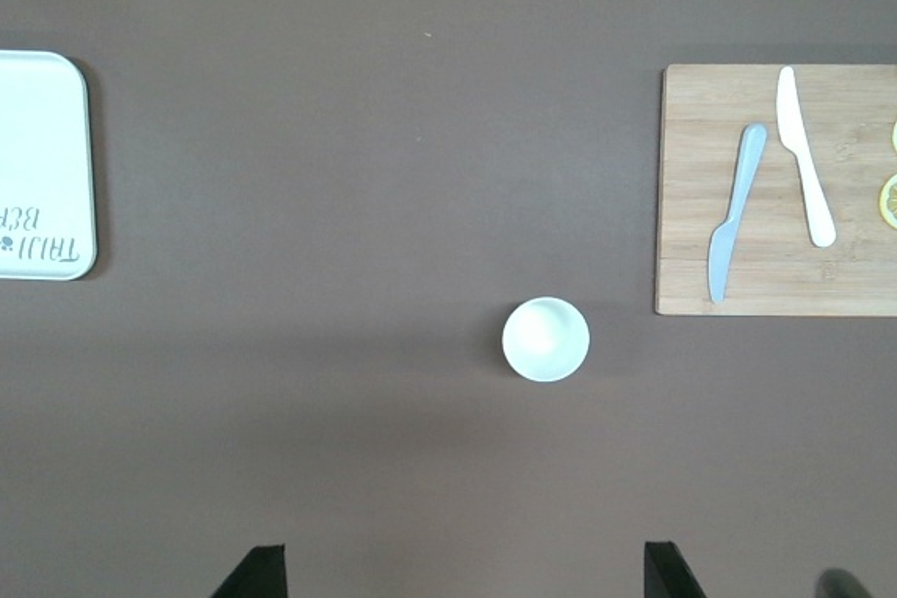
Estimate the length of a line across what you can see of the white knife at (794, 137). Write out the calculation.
Actual size ≈ 16.7 cm
Edges: (779, 78), (824, 246)
Size in pixels = √((824 − 779)² + (246 − 78)²) = 174 px
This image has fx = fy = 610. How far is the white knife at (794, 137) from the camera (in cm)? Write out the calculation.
Distance from the camera = focal length × actual size ÷ size in pixels = 610 × 16.7 ÷ 174 = 58.5 cm
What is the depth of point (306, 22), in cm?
58.3
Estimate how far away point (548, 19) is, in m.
0.58
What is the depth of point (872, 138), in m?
0.58
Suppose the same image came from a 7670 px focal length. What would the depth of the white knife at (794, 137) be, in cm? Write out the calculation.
Distance from the camera = focal length × actual size ÷ size in pixels = 7670 × 16.7 ÷ 174 = 736.1 cm
